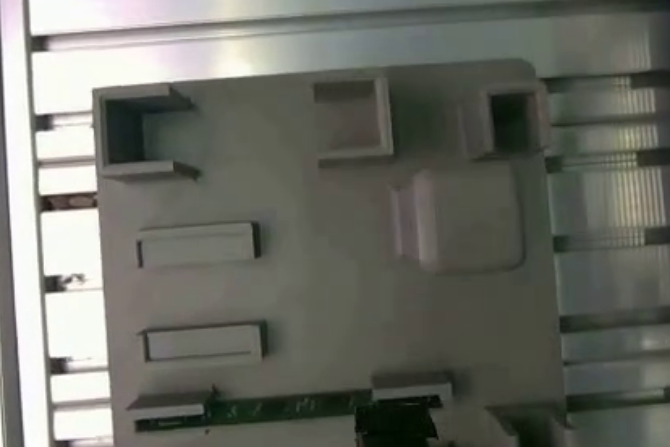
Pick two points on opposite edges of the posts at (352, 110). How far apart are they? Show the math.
True span ≈ 3.8 cm
Opposite edges: (350, 77), (357, 160)
Span in the image = √((357 − 350)² + (160 − 77)²) = 83 px
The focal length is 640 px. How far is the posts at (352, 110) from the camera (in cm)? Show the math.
Depth = focal length × true span ÷ span in the image = 640 × 3.8 ÷ 83 = 29.3 cm
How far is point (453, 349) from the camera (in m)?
0.308
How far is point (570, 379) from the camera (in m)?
0.316
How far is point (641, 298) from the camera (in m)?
0.318
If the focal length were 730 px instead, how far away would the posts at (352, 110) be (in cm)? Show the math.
Depth = focal length × true span ÷ span in the image = 730 × 3.8 ÷ 83 = 33.4 cm
